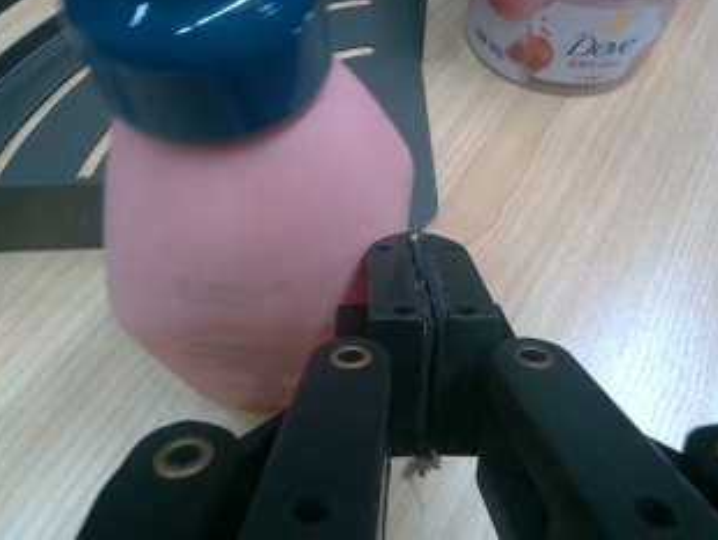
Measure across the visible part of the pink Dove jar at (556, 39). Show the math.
Real size ≈ 8.1 cm
Endpoints: (471, 39), (656, 39)
Size in the image = 656 - 471 = 185 px
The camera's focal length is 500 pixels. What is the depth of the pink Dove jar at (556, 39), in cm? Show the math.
Distance from the camera = focal length * real size / size in the image = 500 * 8.1 / 185 = 21.9 cm
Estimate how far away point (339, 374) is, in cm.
7.1
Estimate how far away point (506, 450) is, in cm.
7.3
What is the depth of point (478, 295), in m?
0.087
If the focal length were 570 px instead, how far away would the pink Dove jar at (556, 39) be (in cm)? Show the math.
Distance from the camera = focal length * real size / size in the image = 570 * 8.1 / 185 = 25.0 cm
